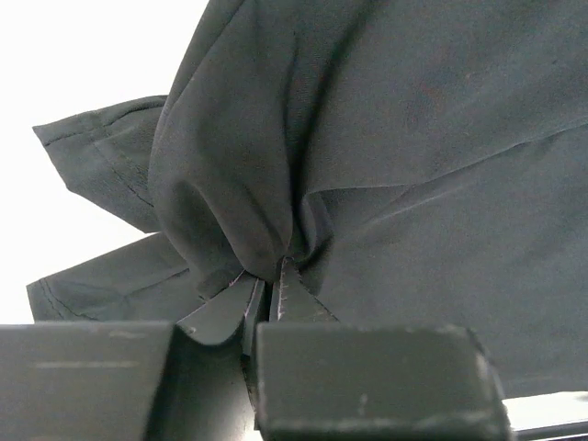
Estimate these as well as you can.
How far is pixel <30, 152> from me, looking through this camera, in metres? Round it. ~0.16 m.
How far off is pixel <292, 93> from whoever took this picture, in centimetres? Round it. ~13 cm.
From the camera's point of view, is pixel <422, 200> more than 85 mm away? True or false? True.
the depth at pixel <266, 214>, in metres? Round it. ~0.14 m.
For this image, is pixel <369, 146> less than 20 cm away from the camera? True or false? True.
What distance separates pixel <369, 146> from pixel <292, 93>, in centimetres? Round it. ~4 cm.
